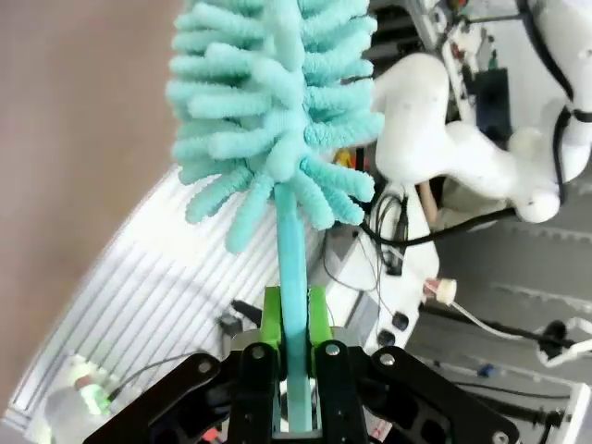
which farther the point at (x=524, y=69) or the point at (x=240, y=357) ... The point at (x=524, y=69)
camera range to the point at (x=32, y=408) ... 43.4 cm
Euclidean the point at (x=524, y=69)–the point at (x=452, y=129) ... 294.7 cm
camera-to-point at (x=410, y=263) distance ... 112.0 cm
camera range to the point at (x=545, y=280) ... 210.2 cm
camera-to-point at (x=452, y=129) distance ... 56.7 cm
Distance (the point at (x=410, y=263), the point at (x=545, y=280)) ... 185.5 cm
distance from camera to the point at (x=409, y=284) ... 114.4 cm
